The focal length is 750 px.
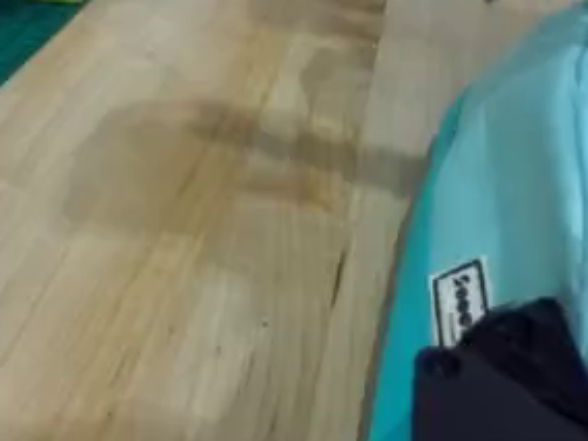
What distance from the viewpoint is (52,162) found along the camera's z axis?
0.972 feet

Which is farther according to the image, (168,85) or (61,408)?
(168,85)

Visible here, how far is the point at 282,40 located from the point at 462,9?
143mm

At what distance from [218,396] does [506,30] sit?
33.2 cm

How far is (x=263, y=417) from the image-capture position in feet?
0.76

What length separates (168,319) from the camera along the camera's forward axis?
253 millimetres

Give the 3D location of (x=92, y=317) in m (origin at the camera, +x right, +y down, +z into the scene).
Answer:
(-0.063, 0.031, 0.248)

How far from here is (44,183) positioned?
0.945 ft

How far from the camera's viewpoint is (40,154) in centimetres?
29.9

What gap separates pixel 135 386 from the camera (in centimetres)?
23.3

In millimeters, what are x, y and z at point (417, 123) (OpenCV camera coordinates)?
(61, -48, 370)

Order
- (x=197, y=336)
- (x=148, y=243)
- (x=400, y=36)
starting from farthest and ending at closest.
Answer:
(x=400, y=36), (x=148, y=243), (x=197, y=336)

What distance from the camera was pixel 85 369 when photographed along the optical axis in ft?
0.77

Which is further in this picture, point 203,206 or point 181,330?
point 203,206

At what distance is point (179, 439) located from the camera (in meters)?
0.22

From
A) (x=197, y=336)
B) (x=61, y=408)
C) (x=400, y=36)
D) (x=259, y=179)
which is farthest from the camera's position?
(x=400, y=36)

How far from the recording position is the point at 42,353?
236 millimetres

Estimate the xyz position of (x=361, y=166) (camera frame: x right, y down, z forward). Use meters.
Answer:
(0.030, -0.024, 0.335)

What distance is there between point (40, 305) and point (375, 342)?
109 millimetres

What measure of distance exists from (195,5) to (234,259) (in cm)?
17.8

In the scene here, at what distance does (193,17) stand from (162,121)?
89 mm

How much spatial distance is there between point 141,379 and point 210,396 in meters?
0.02

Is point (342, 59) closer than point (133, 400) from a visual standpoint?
No
